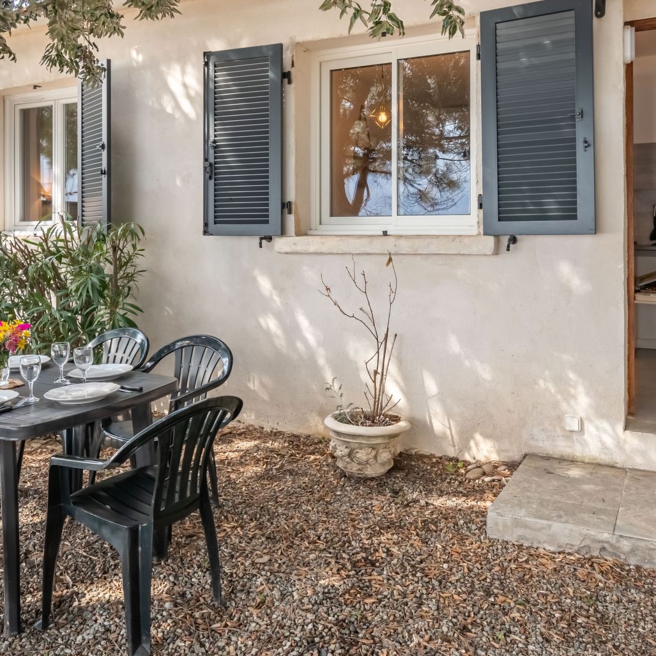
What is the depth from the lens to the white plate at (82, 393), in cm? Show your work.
Edge pixels: (44, 397), (119, 389)
True size across the line of sight ≈ 32.3 cm
Size in pixels = √((119 − 44)² + (397 − 389)²) = 75 px
Focal length ≈ 630 px
Depth = focal length × true size / size in pixels = 630 × 32.3 / 75 = 271.3 cm
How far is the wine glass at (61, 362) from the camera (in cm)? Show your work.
Edge pixels: (61, 342), (61, 384)
True size across the line of sight ≈ 20.3 cm
Size in pixels = 384 − 342 = 42 px
Depth = focal length × true size / size in pixels = 630 × 20.3 / 42 = 304.5 cm
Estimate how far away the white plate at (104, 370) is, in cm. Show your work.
Edge pixels: (66, 373), (132, 370)
True size across the line of sight ≈ 32.1 cm
Size in pixels = √((132 − 66)² + (373 − 370)²) = 66 px
Depth = focal length × true size / size in pixels = 630 × 32.1 / 66 = 306.4 cm
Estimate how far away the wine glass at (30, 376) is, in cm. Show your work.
Edge pixels: (30, 355), (30, 403)
True size across the line of sight ≈ 22.4 cm
Size in pixels = 403 − 355 = 48 px
Depth = focal length × true size / size in pixels = 630 × 22.4 / 48 = 294.0 cm
